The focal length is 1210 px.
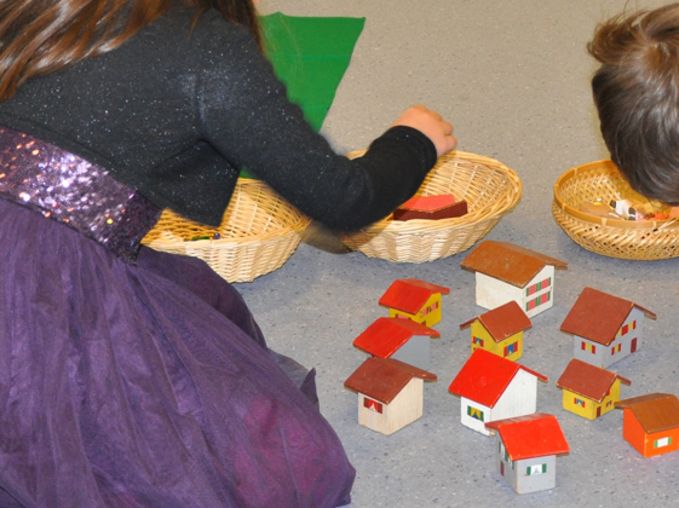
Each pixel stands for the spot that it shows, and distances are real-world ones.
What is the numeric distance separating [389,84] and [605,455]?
43.2 inches

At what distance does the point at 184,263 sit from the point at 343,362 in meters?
0.25

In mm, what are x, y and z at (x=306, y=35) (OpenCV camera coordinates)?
(-68, -453, 2511)

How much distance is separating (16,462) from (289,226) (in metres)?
0.61

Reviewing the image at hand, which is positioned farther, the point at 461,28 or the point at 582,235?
the point at 461,28

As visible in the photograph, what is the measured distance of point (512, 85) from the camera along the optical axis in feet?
7.40

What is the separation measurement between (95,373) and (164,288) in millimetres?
127

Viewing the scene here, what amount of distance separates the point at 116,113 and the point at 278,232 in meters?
0.53

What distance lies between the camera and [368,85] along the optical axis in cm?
228

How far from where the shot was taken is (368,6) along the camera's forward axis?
105 inches

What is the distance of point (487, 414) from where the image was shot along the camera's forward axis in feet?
4.49

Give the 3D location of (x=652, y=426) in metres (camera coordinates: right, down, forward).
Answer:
(0.34, 0.19, 1.31)

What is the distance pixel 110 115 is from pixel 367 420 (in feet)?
1.64

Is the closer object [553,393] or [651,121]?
[651,121]

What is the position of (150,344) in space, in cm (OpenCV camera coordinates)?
(-18, 9, 118)

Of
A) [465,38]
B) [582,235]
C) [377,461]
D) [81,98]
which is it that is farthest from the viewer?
[465,38]

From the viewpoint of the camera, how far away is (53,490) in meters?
1.13

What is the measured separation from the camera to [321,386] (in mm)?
1488

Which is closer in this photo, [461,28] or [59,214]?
[59,214]

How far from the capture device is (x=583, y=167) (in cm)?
183

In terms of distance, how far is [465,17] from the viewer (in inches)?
101

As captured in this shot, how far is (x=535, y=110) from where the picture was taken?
7.08 ft

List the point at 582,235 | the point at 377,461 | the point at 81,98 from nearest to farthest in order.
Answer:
1. the point at 81,98
2. the point at 377,461
3. the point at 582,235
